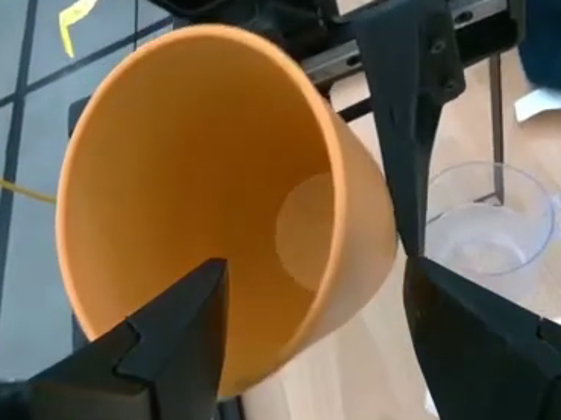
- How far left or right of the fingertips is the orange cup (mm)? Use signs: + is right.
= -27
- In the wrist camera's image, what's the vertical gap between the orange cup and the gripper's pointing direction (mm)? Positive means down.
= -12
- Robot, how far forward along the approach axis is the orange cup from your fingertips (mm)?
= 49
